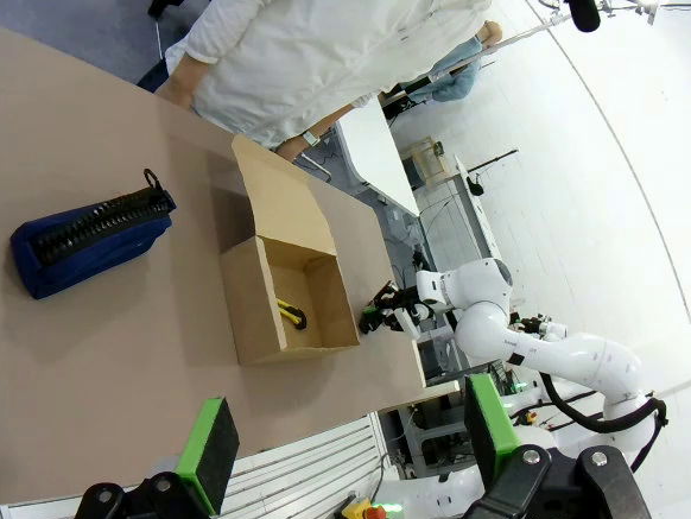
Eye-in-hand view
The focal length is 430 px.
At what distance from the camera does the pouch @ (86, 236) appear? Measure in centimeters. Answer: 37.5 cm
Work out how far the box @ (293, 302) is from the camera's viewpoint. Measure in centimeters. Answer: 81.2 cm
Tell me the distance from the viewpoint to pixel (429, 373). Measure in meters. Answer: 2.828 m
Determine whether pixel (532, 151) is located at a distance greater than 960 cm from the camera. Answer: No
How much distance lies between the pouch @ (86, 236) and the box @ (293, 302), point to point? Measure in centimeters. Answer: 47.6 cm
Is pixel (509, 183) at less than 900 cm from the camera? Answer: Yes
